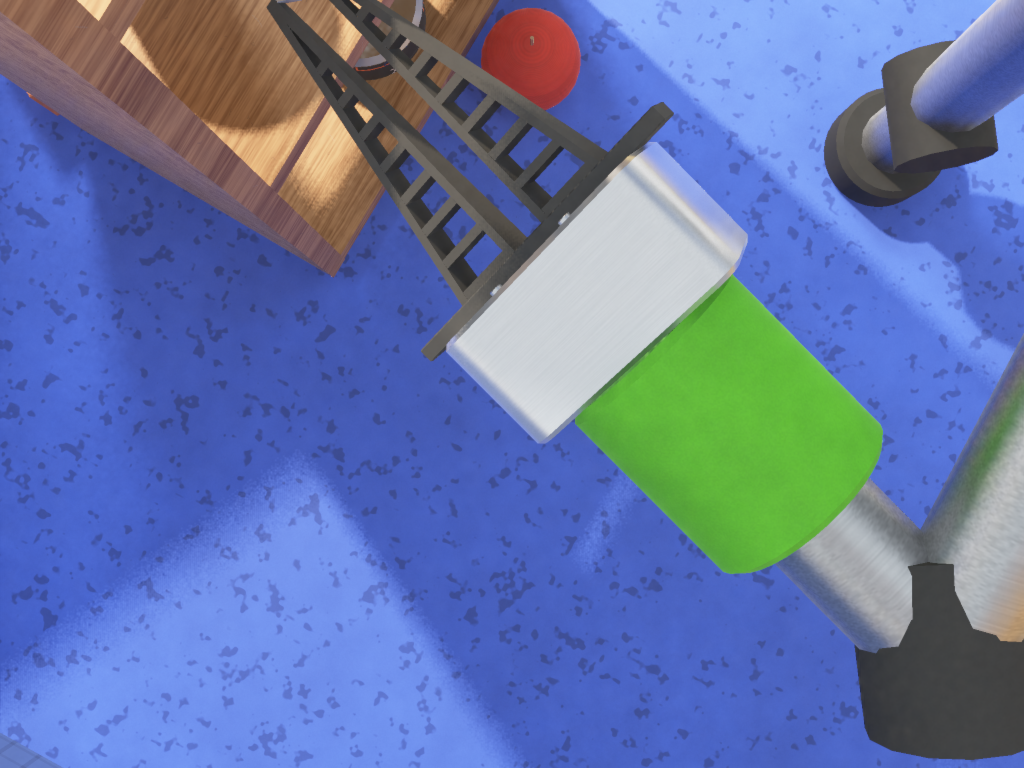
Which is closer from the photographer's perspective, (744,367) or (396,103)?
(744,367)

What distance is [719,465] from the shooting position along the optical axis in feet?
1.029

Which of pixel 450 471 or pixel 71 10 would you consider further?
pixel 450 471

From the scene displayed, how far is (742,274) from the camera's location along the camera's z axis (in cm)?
70.5

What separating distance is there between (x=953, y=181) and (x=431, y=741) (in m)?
0.541

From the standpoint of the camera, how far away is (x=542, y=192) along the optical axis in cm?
34.5

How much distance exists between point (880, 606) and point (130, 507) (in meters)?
0.537

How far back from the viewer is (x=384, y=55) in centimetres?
33.4

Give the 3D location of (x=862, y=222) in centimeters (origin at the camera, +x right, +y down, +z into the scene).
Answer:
(24.9, -11.5, 70.6)

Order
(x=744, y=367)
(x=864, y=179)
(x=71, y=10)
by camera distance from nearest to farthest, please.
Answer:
(x=71, y=10) → (x=744, y=367) → (x=864, y=179)

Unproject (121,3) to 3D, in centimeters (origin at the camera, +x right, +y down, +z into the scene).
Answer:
(-11.4, -11.1, 29.0)

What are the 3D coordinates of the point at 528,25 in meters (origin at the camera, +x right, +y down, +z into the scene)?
(0.011, -0.234, 0.649)

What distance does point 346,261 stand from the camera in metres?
0.705

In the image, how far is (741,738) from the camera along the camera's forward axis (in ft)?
2.275

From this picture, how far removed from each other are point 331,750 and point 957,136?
0.566 metres

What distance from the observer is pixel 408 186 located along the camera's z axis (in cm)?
35.7

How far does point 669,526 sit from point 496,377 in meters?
0.394

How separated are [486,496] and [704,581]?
0.164 metres

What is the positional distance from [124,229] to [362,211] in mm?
172

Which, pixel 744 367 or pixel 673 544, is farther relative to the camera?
pixel 673 544

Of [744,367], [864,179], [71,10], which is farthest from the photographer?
[864,179]

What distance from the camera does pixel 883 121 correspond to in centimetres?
63.5

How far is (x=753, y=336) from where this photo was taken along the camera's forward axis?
317 mm
